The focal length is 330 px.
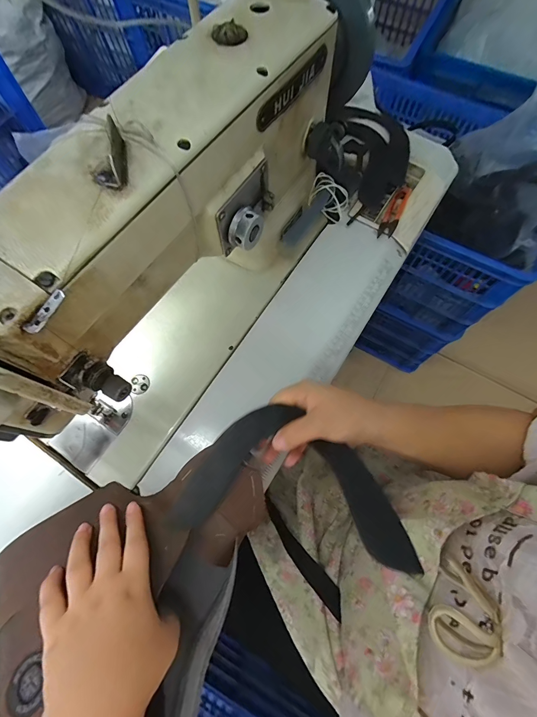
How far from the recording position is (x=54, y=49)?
1.218 meters

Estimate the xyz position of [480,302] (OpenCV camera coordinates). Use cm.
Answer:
(45.6, -12.1, 72.0)

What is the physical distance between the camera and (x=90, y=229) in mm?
213

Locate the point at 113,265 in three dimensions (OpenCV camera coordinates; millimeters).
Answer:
(-107, -64, 232)

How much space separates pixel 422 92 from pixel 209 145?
0.785m

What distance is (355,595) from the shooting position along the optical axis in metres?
0.322

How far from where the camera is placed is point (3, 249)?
0.671 ft

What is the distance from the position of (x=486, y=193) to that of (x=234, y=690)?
1088 mm

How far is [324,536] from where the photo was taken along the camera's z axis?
1.596 ft

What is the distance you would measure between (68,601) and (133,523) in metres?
0.070

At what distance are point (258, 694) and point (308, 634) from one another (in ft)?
1.450

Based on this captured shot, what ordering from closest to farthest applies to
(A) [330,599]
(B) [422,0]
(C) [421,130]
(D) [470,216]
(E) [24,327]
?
(E) [24,327], (A) [330,599], (D) [470,216], (C) [421,130], (B) [422,0]

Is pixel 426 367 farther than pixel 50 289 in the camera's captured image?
Yes

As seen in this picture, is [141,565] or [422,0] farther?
[422,0]

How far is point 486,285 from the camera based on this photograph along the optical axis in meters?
0.689

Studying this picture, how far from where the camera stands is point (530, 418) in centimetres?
35.3

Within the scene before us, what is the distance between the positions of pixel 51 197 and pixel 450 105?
0.963 meters

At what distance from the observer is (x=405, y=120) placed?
82.2 cm

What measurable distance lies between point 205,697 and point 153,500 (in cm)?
57.3

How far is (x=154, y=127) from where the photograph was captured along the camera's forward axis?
0.777ft

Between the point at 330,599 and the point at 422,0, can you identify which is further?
the point at 422,0

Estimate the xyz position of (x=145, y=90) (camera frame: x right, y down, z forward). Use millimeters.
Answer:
(-91, -198, 247)

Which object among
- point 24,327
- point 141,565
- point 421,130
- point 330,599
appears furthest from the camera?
point 421,130
